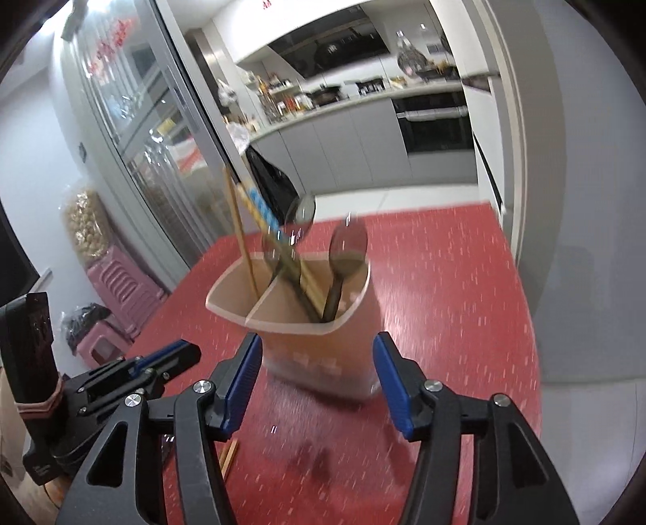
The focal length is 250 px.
<question>Work out how far point <300, 339> is from point <213, 430>.
a: 10.9 cm
b: 5.8 cm
c: 20.3 cm
d: 3.1 cm</question>
<answer>a: 10.9 cm</answer>
<question>is point <300, 339> closer than 25 cm to the camera
a: No
b: Yes</question>
<answer>b: Yes</answer>
<question>How far is point <129, 334> from point <514, 389>?
a: 171.9 cm
b: 83.6 cm
c: 40.7 cm
d: 19.8 cm</question>
<answer>a: 171.9 cm</answer>
<question>Can you tell how much farther the camera is from point <132, 263> than from point <137, 120>?
a: 65.7 cm
b: 34.6 cm</question>
<answer>a: 65.7 cm</answer>
<question>Quick one: depth of point <254, 439>?
a: 11.0 cm
b: 23.0 cm
c: 15.9 cm
d: 33.1 cm</question>
<answer>b: 23.0 cm</answer>
<question>Point <137, 120> to point <132, 263>, how far?
a: 44.1 cm
b: 94.9 cm
c: 20.5 cm</question>
<answer>b: 94.9 cm</answer>
<question>Point <213, 430> vs point <514, 389>: is the first one nearer the camera?
a: No
b: Yes</question>
<answer>b: Yes</answer>
<question>How far away from the viewer does point <129, 334> sit?
a: 55.7 cm
b: 119.7 cm</question>
<answer>b: 119.7 cm</answer>
